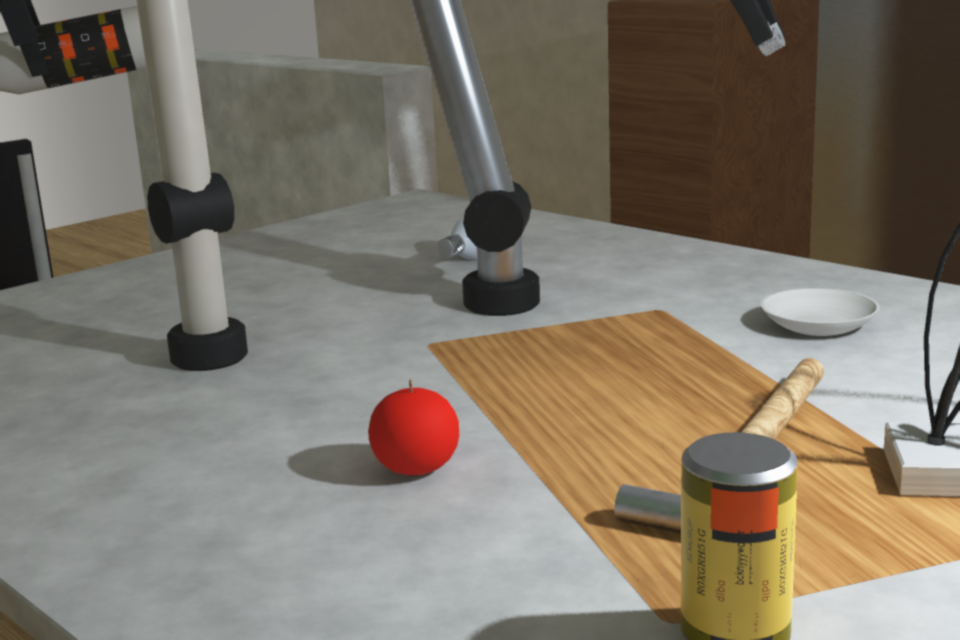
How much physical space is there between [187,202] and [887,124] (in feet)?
8.193

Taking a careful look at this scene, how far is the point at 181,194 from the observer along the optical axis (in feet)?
3.906

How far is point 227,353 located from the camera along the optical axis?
1241 mm

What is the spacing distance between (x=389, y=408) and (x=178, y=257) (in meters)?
0.373

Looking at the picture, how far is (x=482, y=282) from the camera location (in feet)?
4.494

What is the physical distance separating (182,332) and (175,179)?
161 millimetres

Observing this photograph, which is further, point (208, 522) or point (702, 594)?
point (208, 522)

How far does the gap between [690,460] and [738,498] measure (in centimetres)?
3.7

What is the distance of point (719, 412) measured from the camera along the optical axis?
1075mm

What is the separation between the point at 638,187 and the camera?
2814mm

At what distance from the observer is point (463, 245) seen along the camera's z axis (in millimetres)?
1554

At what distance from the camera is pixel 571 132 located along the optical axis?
16.127 ft

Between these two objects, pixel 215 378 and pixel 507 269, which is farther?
pixel 507 269

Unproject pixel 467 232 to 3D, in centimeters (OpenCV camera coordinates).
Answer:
(-1.4, -9.6, 134.3)

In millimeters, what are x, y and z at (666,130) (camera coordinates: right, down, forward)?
(415, -422, 2715)

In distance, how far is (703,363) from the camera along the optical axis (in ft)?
3.909

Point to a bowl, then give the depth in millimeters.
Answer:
(819,310), 1310 millimeters

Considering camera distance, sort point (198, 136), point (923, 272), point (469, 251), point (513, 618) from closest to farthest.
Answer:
point (513, 618)
point (198, 136)
point (469, 251)
point (923, 272)
